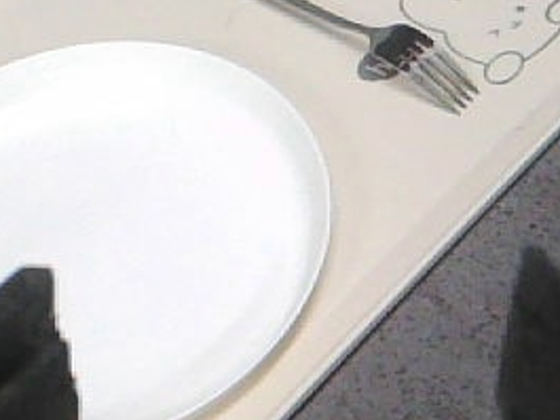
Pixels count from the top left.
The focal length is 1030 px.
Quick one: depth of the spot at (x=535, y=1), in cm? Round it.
Approximately 45 centimetres
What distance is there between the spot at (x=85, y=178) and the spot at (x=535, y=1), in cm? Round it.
Approximately 21 centimetres
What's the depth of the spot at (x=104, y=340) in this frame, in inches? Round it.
Approximately 15 inches
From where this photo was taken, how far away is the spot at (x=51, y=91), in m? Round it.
Approximately 0.45 metres
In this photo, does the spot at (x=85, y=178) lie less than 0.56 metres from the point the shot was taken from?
Yes
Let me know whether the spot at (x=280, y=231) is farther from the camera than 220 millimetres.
Yes
